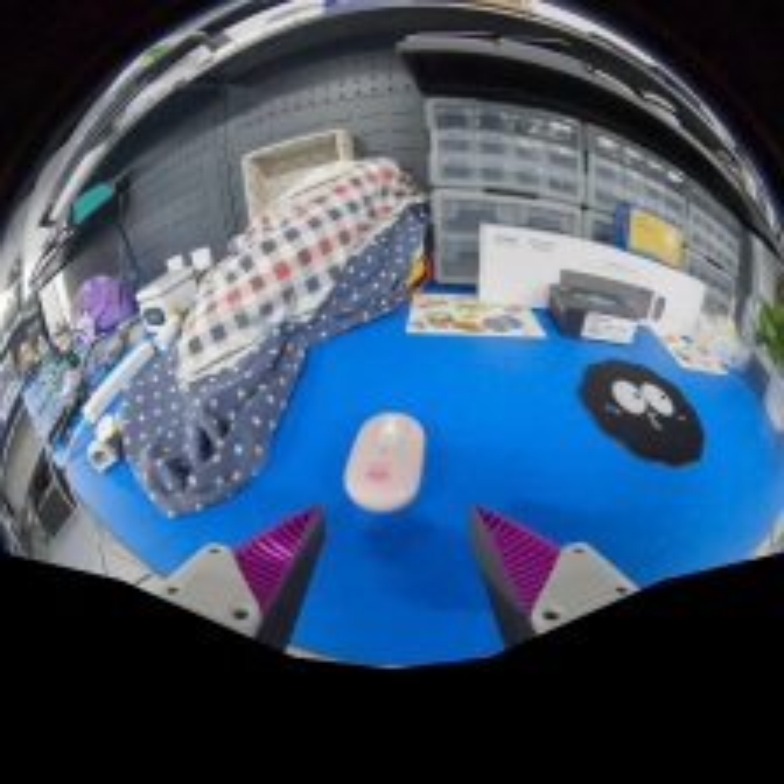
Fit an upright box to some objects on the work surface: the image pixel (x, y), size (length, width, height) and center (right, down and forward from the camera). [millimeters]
- pink computer mouse: [383, 470]; [90, 57, 33]; [-5, 59, 248] mm

